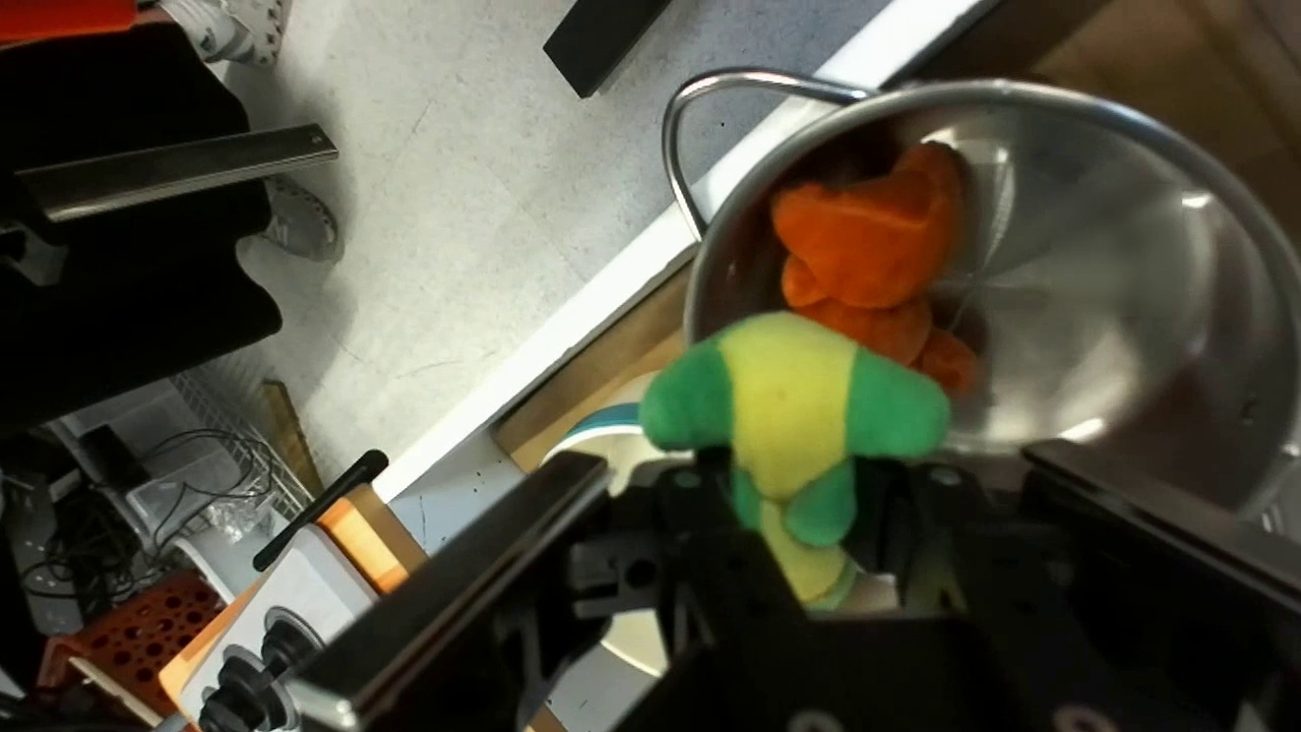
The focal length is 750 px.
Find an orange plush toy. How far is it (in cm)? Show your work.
Position in the image: (869, 232)
Edge pixels: (781, 282), (942, 268)
Size in the image = √((942 − 781)² + (282 − 268)²) = 162 px
Real size ≈ 4.1 cm
Distance = focal length × real size ÷ size in the image = 750 × 4.1 ÷ 162 = 19.0 cm
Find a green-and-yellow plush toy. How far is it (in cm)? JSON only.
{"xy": [775, 392], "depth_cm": 13.9}
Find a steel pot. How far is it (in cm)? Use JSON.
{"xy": [1118, 291], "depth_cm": 18.1}
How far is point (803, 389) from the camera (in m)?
0.139
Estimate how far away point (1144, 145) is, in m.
0.136
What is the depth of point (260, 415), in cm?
144.0
